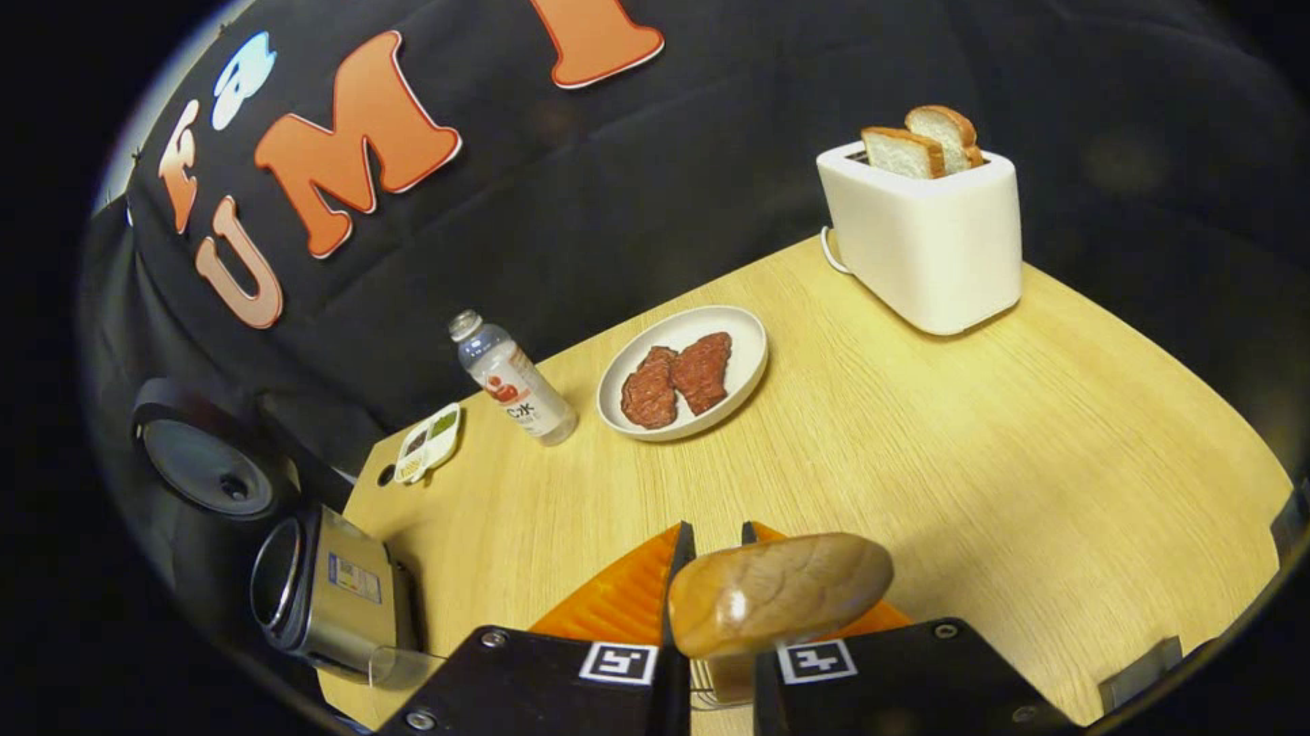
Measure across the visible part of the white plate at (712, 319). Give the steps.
Real size ≈ 19.7 cm
Opposite edges: (601, 416), (765, 334)
Apparent size = √((765 − 601)² + (416 − 334)²) = 183 px
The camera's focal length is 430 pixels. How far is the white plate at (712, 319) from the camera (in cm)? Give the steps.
Depth = focal length × real size / apparent size = 430 × 19.7 / 183 = 46.3 cm
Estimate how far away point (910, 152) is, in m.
0.277
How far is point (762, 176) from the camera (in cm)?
58.5
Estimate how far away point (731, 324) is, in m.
0.481
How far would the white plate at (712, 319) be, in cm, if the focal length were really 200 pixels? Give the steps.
Depth = focal length × real size / apparent size = 200 × 19.7 / 183 = 21.5 cm
